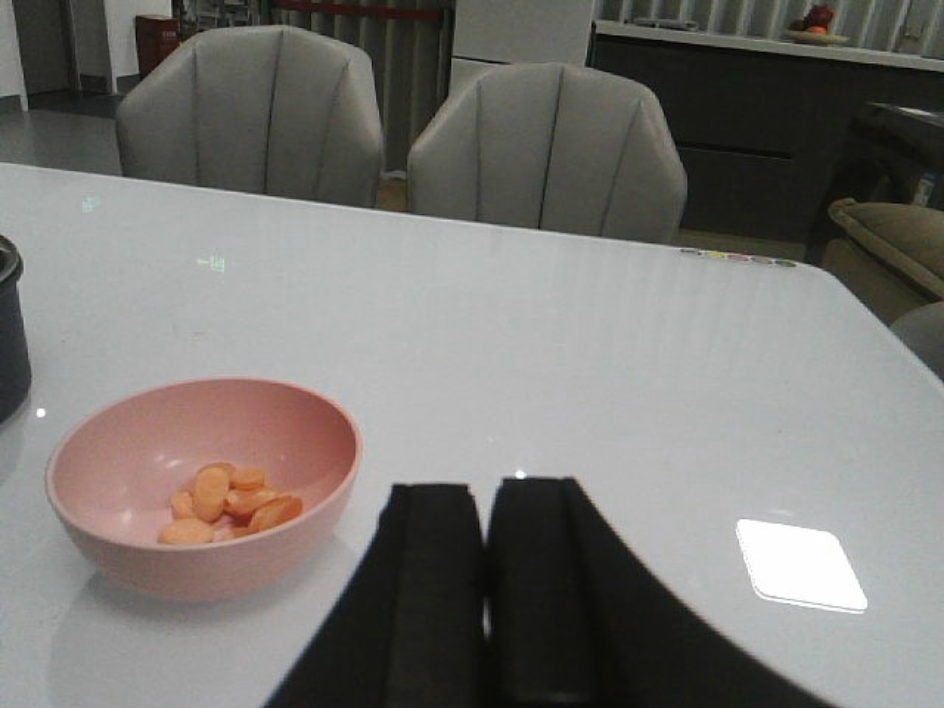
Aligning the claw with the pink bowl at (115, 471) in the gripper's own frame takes 6.8 in to the left and 4.4 in down.
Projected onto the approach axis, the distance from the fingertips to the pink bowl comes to 8.1 in.
